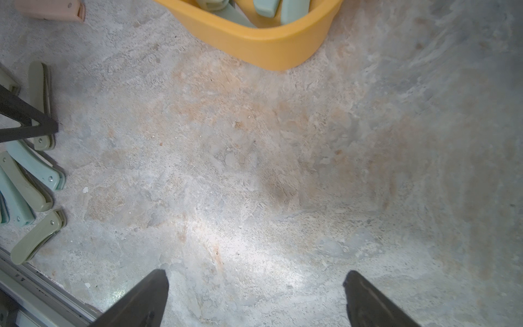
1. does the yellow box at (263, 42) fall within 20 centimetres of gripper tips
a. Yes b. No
a. Yes
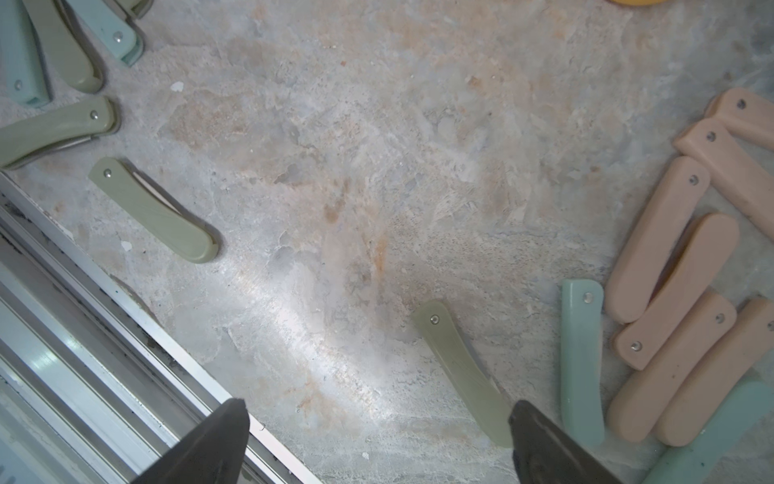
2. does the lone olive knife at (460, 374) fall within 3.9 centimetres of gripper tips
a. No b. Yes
a. No
